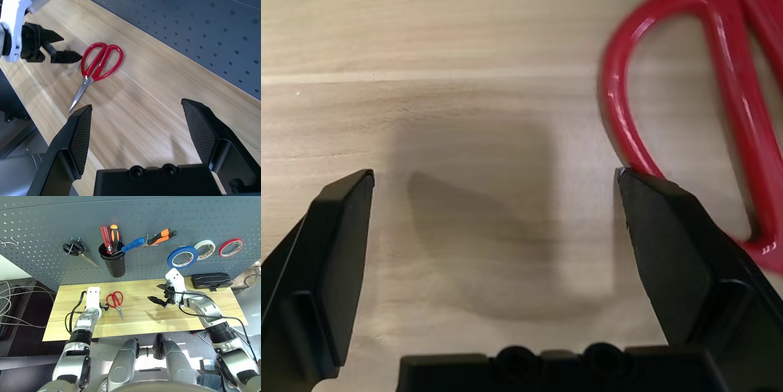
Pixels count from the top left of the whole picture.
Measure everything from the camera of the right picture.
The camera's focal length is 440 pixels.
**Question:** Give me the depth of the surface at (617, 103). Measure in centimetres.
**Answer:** 13.8 cm

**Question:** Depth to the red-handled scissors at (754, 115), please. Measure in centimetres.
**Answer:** 13.5 cm

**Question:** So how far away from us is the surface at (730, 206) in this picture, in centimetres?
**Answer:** 14.4 cm

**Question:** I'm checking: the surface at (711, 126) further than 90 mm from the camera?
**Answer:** yep

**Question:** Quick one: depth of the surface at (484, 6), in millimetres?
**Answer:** 141 mm

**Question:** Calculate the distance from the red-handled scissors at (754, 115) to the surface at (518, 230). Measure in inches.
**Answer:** 3.1 in

